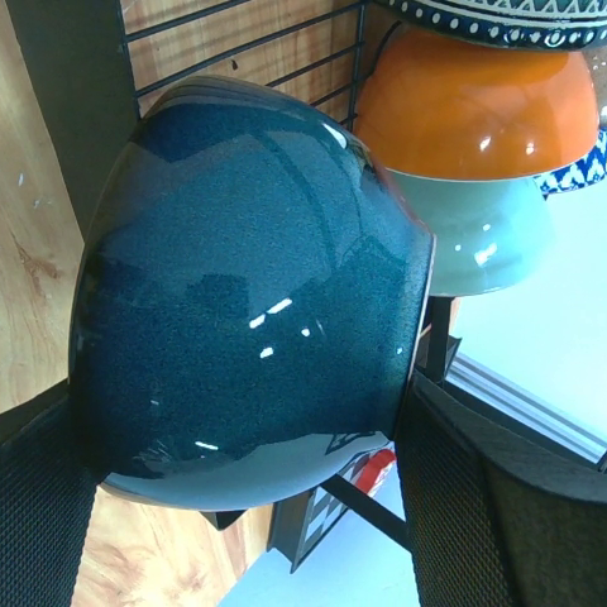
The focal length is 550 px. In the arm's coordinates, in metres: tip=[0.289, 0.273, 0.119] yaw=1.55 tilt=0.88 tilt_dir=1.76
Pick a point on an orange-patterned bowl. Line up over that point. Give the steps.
Orange-patterned bowl: pixel (476, 113)
Spot straight below the gripper: (48, 237)
Gap right in the picture ≈ 0.153 m
Gap up in the picture ≈ 0.024 m
Picture right, in the arm's axes = (cos(yaw), sin(yaw)) = (cos(1.55), sin(1.55)) = (0.021, 1.000)
Picture up, in the arm's axes = (-sin(yaw), cos(yaw)) = (-1.000, 0.021)
Move = gap right × picture right + gap up × picture up = 0.153 × (0.021, 1.000) + 0.024 × (-1.000, 0.021) = (-0.021, 0.154) m
Goal = tip + move = (0.289, 0.273) + (-0.021, 0.154) = (0.268, 0.427) m
Distance to move = √((-0.021)² + 0.154²) = 0.155 m
Lined up already (within 0.02 m)? 0.155 ≥ 0.02, so no
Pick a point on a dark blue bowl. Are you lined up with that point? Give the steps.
Dark blue bowl: pixel (259, 252)
Spot straight below the gripper: (48, 237)
Gap right in the picture ≈ -0.015 m (measured parallel to the ground, though from here the point appears right of the landing spot)
Gap up in the picture ≈ 0.057 m (measured parallel to the ground, though from here the point appears below the landing spot)
Picture right, in the arm's axes = (cos(yaw), sin(yaw)) = (cos(1.55), sin(1.55)) = (0.021, 1.000)
Picture up, in the arm's axes = (-sin(yaw), cos(yaw)) = (-1.000, 0.021)
Move = gap right × picture right + gap up × picture up = -0.015 × (0.021, 1.000) + 0.057 × (-1.000, 0.021) = (-0.057, -0.014) m
Goal = tip + move = (0.289, 0.273) + (-0.057, -0.014) = (0.232, 0.259) m
Distance to move = √((-0.057)² + (-0.014)²) = 0.059 m
Lined up (within 0.02 m)? 0.059 ≥ 0.02, so no
